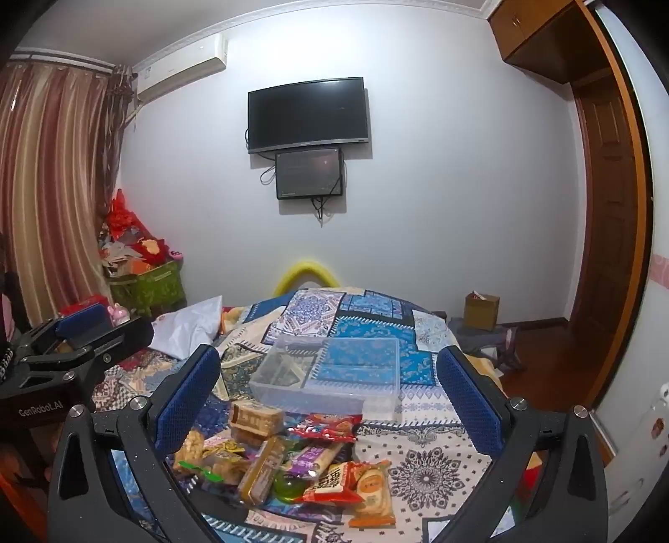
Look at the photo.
Input: Say the depth of the surface at (459,171).
Output: 1.35 m
Input: Which one's further back, the surface at (491,267) or the surface at (178,288)?
Output: The surface at (178,288)
Input: I want to know how far the surface at (523,193) is from the camera.
Output: 1.30 m
Input: What is the depth value of the surface at (277,152)?
Output: 1.41 m
Input: Camera-to-surface at (507,305) range?
Output: 1.55 m
Input: Can you tell how far the surface at (345,290) is from the camera?
Output: 0.92 m
